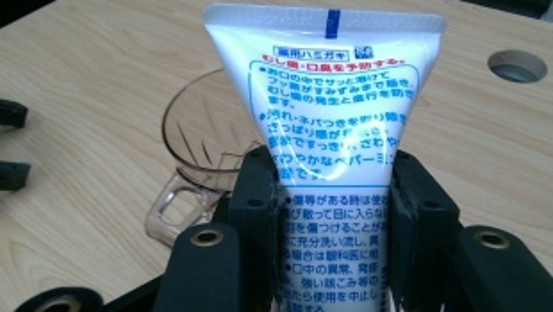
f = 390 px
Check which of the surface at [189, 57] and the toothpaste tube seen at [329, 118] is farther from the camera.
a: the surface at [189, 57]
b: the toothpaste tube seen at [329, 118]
a

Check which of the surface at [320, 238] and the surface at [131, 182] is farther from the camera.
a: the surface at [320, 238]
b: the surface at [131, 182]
b

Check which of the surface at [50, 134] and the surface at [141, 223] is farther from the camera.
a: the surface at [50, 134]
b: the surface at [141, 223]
a

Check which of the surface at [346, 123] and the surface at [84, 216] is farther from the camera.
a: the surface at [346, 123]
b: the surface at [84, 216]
b

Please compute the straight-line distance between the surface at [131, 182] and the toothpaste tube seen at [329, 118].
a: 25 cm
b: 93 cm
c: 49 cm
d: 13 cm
a

